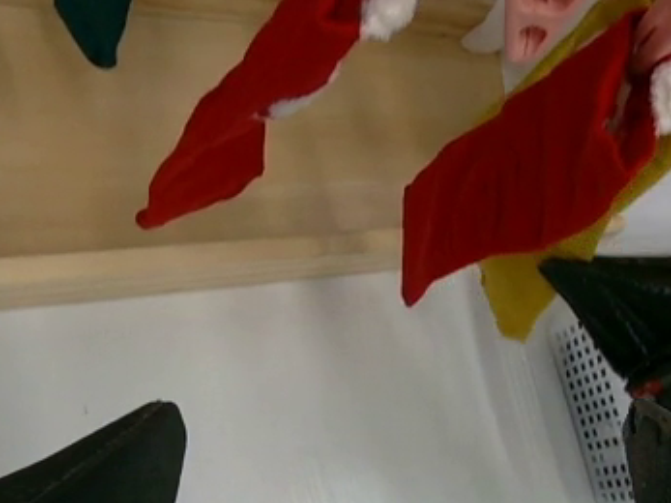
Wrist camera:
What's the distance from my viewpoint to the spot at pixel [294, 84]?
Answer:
It's about 25.9cm away.
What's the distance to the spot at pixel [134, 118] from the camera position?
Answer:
It's about 56.2cm away.
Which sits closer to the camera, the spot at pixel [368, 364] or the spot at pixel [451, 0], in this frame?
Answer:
The spot at pixel [368, 364] is closer to the camera.
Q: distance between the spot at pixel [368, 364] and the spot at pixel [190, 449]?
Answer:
They're about 14.7cm apart.
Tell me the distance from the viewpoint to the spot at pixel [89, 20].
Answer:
Roughly 45.6cm.
